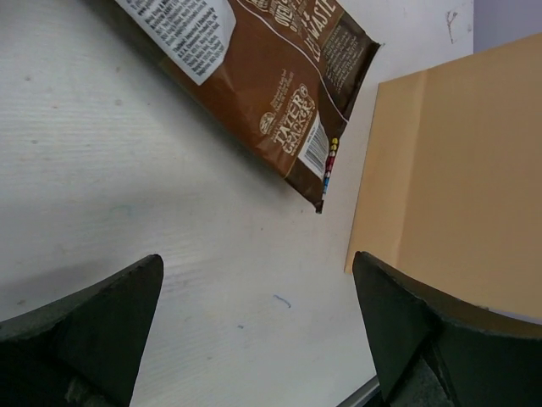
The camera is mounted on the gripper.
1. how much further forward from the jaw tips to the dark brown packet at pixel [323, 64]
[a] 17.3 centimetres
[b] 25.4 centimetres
[a]
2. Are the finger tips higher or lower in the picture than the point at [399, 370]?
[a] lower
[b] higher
[b]
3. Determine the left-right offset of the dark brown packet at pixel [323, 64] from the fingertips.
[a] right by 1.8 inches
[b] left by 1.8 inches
[a]
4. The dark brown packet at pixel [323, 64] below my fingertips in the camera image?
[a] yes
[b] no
[b]
